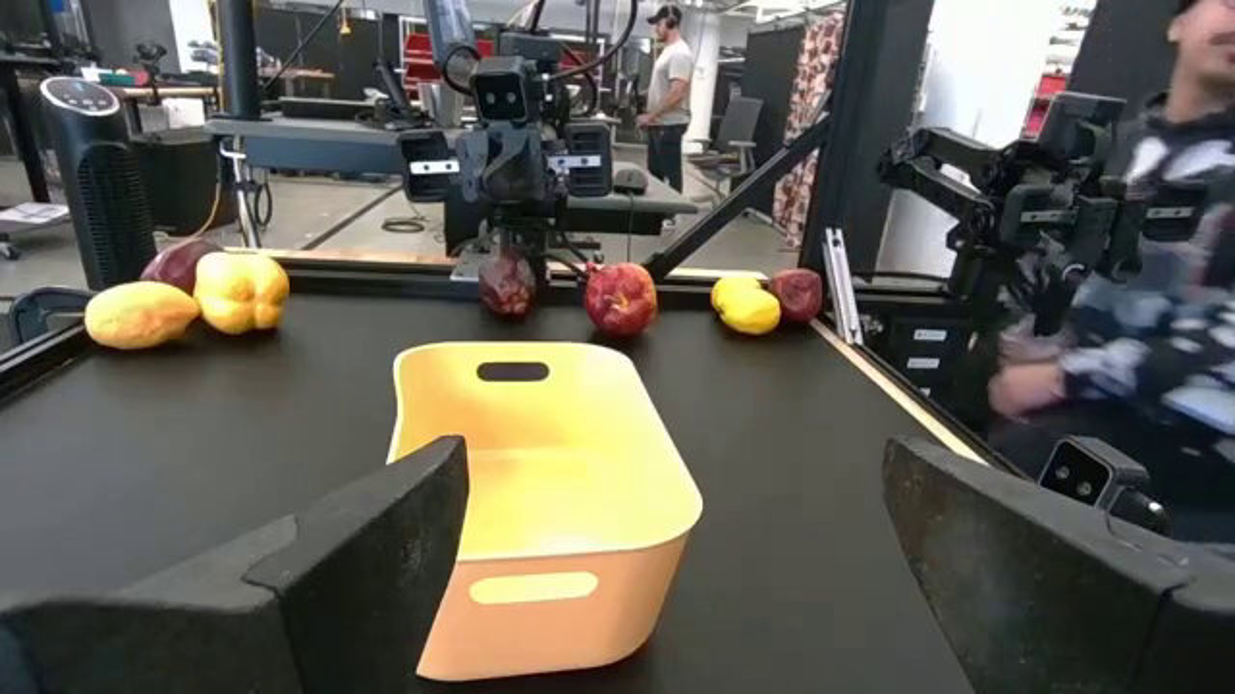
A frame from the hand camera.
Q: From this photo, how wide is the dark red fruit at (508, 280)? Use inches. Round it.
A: 2 in.
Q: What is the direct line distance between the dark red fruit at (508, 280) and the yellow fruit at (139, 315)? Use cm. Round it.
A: 32 cm.
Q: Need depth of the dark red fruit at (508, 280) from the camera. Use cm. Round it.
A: 67 cm.
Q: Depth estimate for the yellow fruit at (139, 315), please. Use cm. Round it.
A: 52 cm.
